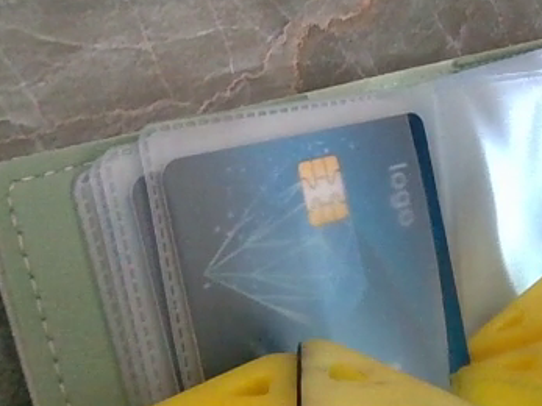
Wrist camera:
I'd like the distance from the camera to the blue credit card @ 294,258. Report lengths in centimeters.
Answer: roughly 9.9 centimetres
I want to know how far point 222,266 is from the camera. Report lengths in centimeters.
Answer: roughly 9.3 centimetres
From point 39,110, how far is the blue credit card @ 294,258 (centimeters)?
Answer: roughly 4.6 centimetres
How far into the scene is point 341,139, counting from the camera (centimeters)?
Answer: roughly 10.6 centimetres
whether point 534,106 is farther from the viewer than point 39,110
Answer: yes
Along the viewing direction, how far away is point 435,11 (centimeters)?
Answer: roughly 14.2 centimetres
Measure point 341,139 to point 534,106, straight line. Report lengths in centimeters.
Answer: roughly 6.3 centimetres
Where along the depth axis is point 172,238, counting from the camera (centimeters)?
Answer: roughly 9.0 centimetres
